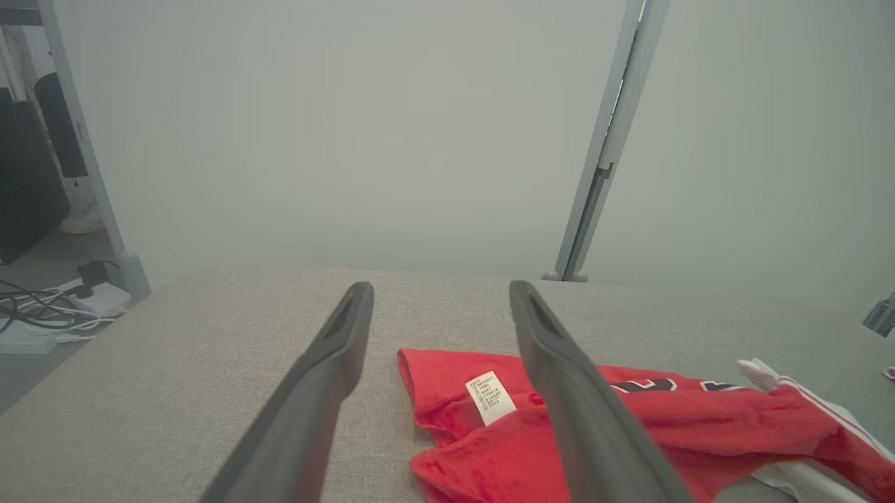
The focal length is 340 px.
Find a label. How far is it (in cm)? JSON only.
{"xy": [486, 390], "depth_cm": 24.4}
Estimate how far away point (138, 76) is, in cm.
56.6
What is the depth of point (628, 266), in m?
0.840
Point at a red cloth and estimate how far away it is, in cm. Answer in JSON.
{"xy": [731, 430], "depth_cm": 22.3}
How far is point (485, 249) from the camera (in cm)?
78.9
